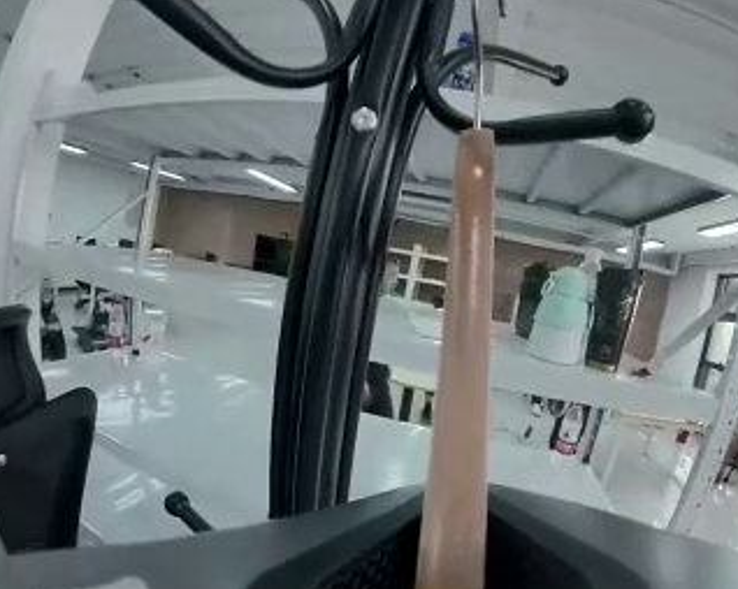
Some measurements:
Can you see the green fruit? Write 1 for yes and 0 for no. 0
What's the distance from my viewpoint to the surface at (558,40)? 127.8 centimetres
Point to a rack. (367,195)
